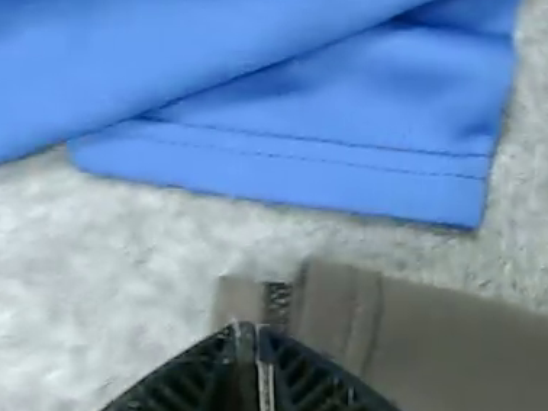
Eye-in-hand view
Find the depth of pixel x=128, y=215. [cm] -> About 16 centimetres from the camera.
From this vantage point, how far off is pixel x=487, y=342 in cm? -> About 15 centimetres.
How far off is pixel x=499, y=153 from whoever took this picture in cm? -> 17 centimetres or so.
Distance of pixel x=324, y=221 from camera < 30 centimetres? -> Yes.
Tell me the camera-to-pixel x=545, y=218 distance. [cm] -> Pixel x=545, y=218 sits about 17 centimetres away.
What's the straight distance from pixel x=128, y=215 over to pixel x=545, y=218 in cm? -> That's roughly 11 centimetres.
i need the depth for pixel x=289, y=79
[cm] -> Maybe 17 centimetres.
